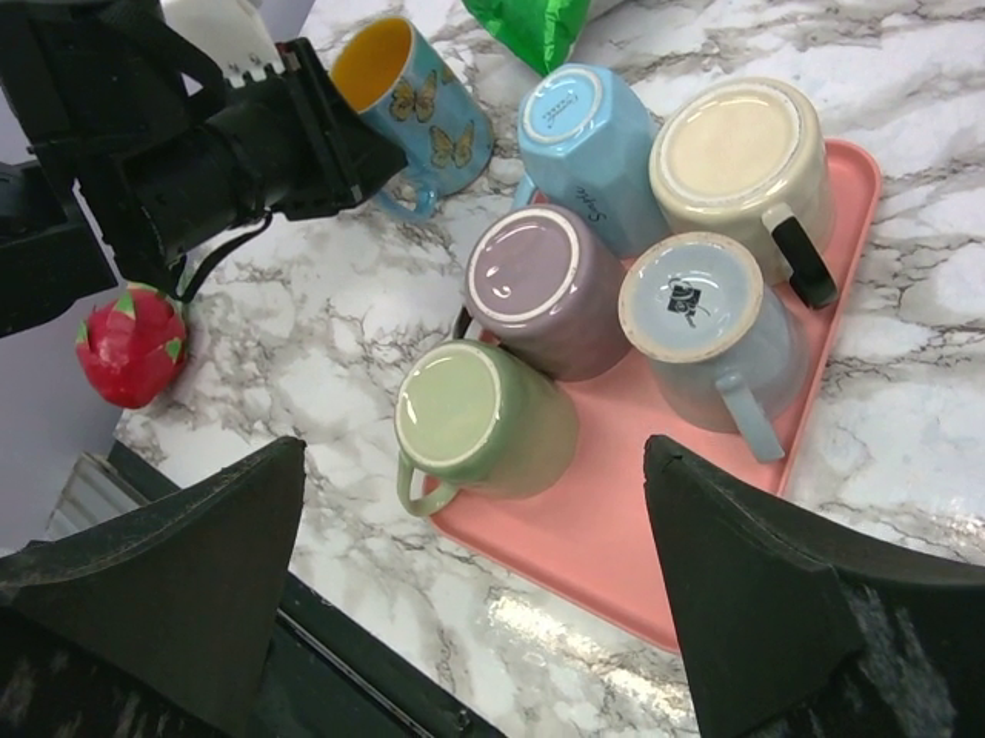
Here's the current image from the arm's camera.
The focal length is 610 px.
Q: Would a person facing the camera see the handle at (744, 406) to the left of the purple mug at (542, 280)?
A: yes
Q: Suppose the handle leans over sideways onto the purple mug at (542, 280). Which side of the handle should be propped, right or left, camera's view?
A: left
